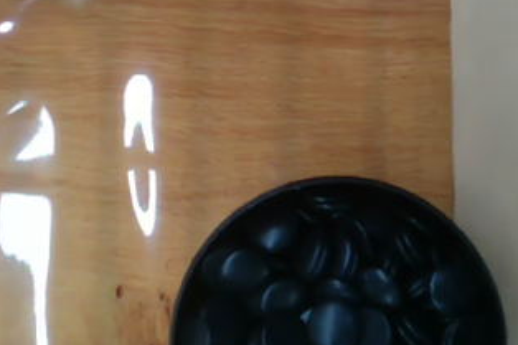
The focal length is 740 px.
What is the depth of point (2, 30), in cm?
33.5
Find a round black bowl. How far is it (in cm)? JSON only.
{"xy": [334, 226], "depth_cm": 30.0}
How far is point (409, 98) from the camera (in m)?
0.335
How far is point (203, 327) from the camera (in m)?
0.288
